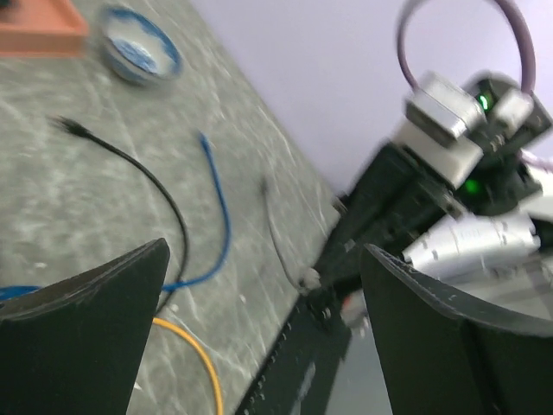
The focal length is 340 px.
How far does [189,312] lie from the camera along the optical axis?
0.40m

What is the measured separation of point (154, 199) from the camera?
440 millimetres

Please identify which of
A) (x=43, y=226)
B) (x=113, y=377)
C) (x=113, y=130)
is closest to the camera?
(x=113, y=377)

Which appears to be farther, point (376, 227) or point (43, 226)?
point (43, 226)

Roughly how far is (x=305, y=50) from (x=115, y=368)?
0.76m

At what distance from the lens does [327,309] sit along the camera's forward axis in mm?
573

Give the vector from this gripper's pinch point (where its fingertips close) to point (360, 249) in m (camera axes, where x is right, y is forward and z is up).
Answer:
(0.072, 0.112, -0.013)

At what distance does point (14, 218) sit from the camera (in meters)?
0.32

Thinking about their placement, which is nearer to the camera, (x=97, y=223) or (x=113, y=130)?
(x=97, y=223)

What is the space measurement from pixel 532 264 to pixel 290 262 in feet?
1.83

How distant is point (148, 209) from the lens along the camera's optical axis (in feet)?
1.40

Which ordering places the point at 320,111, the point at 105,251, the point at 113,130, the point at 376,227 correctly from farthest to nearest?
the point at 320,111
the point at 113,130
the point at 105,251
the point at 376,227

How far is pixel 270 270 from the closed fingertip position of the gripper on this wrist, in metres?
0.40

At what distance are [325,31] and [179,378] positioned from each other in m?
0.69

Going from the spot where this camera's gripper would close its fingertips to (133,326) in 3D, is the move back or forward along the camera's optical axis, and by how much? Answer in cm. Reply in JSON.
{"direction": "back", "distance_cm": 3.4}

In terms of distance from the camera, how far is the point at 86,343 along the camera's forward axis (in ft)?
0.29

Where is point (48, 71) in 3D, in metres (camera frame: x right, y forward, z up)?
(-0.280, 0.413, 0.171)

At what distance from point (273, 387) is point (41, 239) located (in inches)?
12.63

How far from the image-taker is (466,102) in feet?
0.67

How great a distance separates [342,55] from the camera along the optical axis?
2.356ft

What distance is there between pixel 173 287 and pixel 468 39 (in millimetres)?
669

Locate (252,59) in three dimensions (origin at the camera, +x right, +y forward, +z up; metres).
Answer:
(-0.053, 0.797, 0.356)

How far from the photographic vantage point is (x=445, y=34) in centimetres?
63.2

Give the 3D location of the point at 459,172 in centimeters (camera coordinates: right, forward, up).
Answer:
(13.1, 23.8, 2.6)

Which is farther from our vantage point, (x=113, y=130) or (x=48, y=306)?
(x=113, y=130)

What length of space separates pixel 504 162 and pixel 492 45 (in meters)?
0.45

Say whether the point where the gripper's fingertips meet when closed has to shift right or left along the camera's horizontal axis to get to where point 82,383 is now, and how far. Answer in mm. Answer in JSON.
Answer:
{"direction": "left", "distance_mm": 44}
